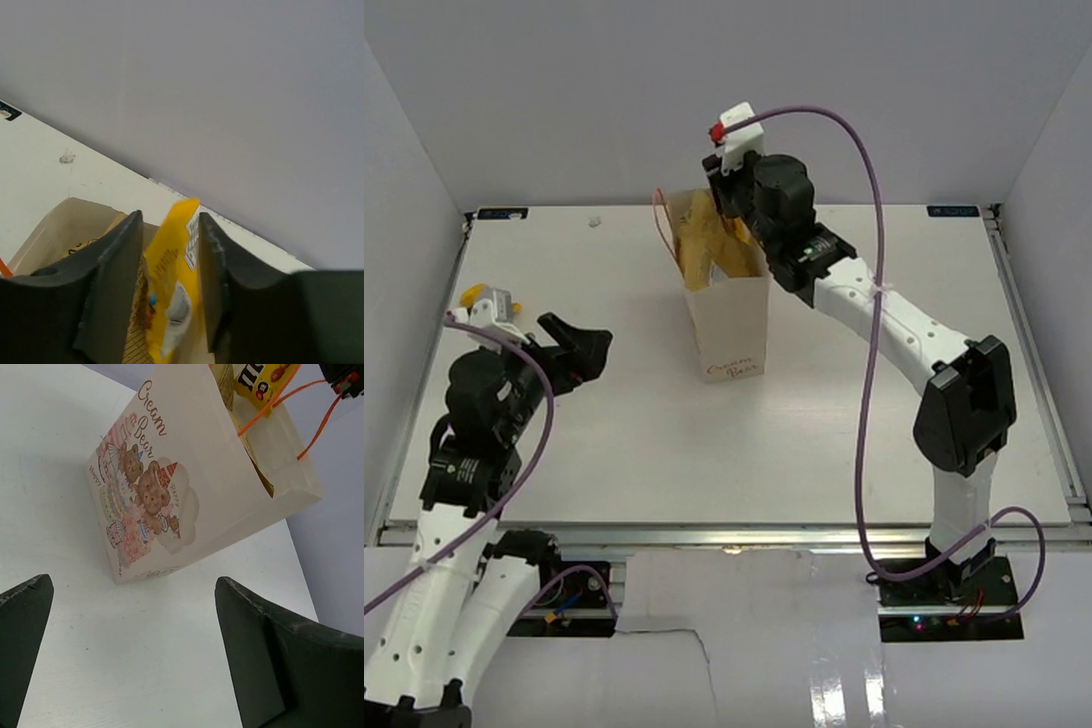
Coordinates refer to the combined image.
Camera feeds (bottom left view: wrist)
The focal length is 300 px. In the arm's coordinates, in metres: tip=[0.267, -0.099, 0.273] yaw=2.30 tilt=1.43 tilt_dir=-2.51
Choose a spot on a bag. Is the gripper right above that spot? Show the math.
Bag: at (186, 493)
Spot straight below the gripper: (6, 653)
Offset right in the picture ~ 0.100 m
Offset up in the picture ~ 0.144 m
Picture right, in the arm's axes = (cos(yaw), sin(yaw)) = (cos(2.30), sin(2.30)) = (-0.666, 0.746)
Picture up, in the arm's axes = (-sin(yaw), cos(yaw)) = (-0.746, -0.666)
Move = offset right * picture right + offset up * picture up = 0.100 * (-0.666, 0.746) + 0.144 * (-0.746, -0.666) = (-0.174, -0.021) m
Target = tip + move = (0.267, -0.099) + (-0.174, -0.021) = (0.093, -0.120) m
Length of the move = sqrt((-0.174)**2 + (-0.021)**2) = 0.175 m
Lined up (within 0.02 m)? 0.175 >= 0.02, so no
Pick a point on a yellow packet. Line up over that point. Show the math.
Yellow packet: at (262, 379)
Spot straight below the gripper: (6, 653)
Offset right in the picture ~ 0.140 m
Offset up in the picture ~ 0.261 m
Picture right, in the arm's axes = (cos(yaw), sin(yaw)) = (cos(2.30), sin(2.30)) = (-0.666, 0.746)
Picture up, in the arm's axes = (-sin(yaw), cos(yaw)) = (-0.746, -0.666)
Move = offset right * picture right + offset up * picture up = 0.140 * (-0.666, 0.746) + 0.261 * (-0.746, -0.666) = (-0.288, -0.069) m
Target = tip + move = (0.267, -0.099) + (-0.288, -0.069) = (-0.021, -0.168) m
Length of the move = sqrt((-0.288)**2 + (-0.069)**2) = 0.296 m
Lined up to begin with (within 0.02 m)? 0.296 >= 0.02, so no
